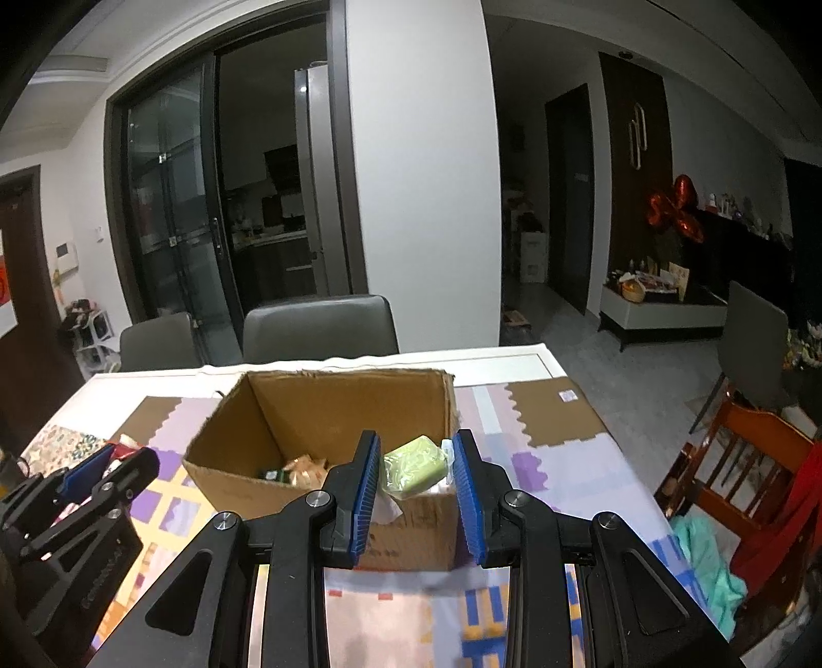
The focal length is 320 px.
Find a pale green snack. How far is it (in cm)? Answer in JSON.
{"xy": [417, 465], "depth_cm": 11.7}
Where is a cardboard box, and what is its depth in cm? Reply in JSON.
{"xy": [275, 416], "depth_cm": 35.7}
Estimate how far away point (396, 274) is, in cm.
134.7
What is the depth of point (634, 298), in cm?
176.2
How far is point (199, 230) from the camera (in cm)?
129.9
